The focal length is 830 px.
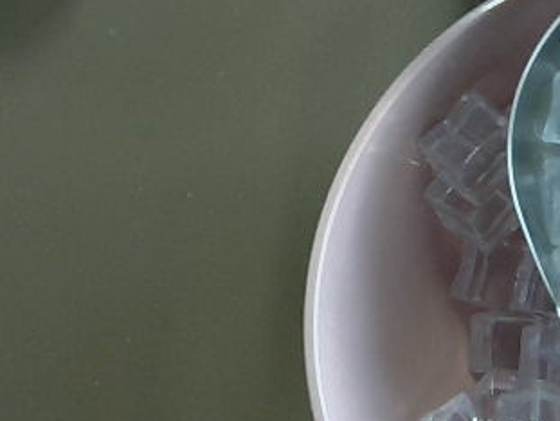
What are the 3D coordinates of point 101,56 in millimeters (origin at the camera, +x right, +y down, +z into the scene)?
(-72, -62, 359)

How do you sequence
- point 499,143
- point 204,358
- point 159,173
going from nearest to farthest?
1. point 499,143
2. point 204,358
3. point 159,173

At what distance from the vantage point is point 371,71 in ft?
1.085

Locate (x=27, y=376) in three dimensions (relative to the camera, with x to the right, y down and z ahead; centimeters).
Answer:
(-9.6, 6.5, 33.2)

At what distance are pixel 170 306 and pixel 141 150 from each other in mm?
65

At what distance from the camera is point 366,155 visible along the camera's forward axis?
0.722 feet

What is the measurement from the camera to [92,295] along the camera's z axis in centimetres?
33.4

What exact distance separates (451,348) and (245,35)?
154mm

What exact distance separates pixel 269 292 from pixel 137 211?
6.3 centimetres

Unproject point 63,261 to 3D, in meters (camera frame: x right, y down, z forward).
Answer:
(-0.084, 0.021, 0.341)

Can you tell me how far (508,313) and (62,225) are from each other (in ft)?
0.591

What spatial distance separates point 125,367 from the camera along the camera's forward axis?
32.4 cm

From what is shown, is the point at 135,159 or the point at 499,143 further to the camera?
the point at 135,159

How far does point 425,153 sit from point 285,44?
4.52 inches

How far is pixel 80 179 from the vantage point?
34.8cm

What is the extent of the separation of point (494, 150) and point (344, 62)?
109 millimetres

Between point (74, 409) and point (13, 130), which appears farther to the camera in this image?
point (13, 130)

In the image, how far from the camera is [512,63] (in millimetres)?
238

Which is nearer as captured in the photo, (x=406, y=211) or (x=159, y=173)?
(x=406, y=211)

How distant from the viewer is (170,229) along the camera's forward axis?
0.334 meters

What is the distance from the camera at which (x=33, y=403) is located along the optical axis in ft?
1.080

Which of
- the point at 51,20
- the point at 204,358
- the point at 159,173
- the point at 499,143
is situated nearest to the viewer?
the point at 499,143

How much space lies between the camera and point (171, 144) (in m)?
0.342
